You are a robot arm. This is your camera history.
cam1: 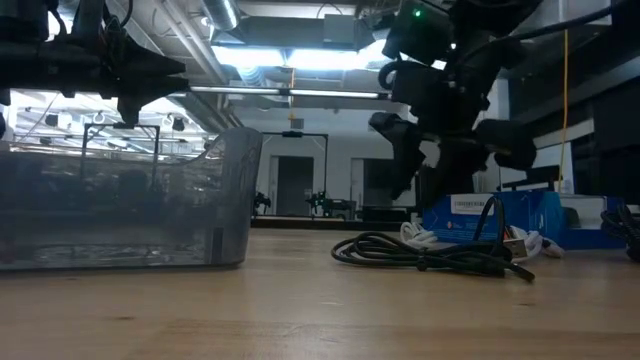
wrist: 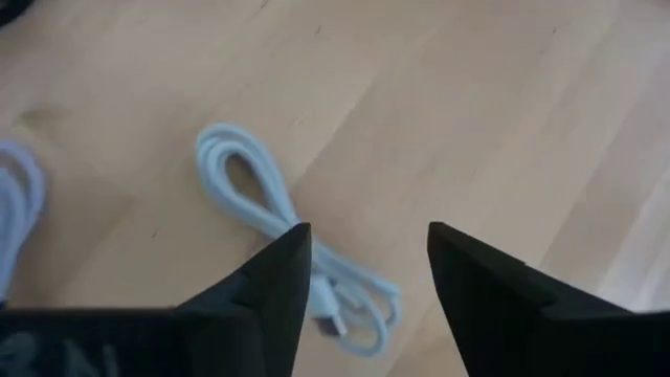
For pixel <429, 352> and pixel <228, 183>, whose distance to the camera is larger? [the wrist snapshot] pixel <429, 352>
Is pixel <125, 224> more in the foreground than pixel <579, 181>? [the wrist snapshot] yes
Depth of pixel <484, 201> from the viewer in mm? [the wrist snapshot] 177
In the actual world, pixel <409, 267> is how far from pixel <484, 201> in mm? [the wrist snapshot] 54
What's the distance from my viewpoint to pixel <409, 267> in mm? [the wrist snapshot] 165
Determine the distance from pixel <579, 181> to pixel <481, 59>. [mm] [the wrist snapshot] 95
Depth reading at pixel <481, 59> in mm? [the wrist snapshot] 175
